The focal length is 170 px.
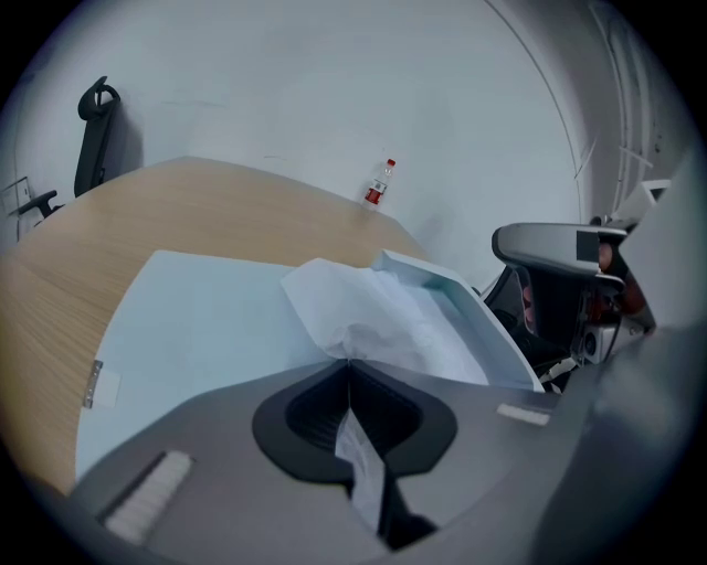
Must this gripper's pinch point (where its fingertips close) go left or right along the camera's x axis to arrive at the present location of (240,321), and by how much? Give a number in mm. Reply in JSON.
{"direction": "left", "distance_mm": 110}

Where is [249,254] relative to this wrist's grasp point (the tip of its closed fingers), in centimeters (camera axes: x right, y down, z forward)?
(-14.8, -8.9, 9.7)

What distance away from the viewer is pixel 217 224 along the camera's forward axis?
22.0 centimetres

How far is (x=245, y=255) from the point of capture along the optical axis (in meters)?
0.202

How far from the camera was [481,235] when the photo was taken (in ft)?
3.212

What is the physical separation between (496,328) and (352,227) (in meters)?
0.400

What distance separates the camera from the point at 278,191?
1.436 feet

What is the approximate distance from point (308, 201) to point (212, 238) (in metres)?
0.333

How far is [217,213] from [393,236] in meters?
0.500

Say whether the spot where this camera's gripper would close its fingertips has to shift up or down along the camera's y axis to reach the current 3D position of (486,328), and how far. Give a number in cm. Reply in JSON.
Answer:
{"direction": "down", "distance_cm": 3.3}

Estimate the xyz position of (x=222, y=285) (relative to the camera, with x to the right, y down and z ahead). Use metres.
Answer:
(-0.136, 0.005, 0.152)

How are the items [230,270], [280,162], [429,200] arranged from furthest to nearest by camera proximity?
[429,200] → [280,162] → [230,270]

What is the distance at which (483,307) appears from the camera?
261 millimetres

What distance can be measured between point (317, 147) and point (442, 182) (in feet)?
2.011

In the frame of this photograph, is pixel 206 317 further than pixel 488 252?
No

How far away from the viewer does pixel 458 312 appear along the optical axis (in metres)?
0.300

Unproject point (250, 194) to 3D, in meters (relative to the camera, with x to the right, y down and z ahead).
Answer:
(-0.248, -0.211, 0.348)

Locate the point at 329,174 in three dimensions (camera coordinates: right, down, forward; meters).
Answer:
(-0.089, -0.443, 0.629)

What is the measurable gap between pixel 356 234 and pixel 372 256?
0.097 metres

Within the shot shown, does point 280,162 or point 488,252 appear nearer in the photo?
point 280,162

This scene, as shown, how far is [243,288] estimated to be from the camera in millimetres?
161

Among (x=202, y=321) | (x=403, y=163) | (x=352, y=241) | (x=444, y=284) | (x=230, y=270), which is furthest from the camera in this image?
(x=403, y=163)

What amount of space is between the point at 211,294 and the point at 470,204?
45.84 inches

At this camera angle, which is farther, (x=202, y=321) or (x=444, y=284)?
(x=444, y=284)

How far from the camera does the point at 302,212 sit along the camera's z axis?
1.268 feet

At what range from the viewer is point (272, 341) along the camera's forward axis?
13.6 cm

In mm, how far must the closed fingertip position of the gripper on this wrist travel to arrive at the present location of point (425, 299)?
210
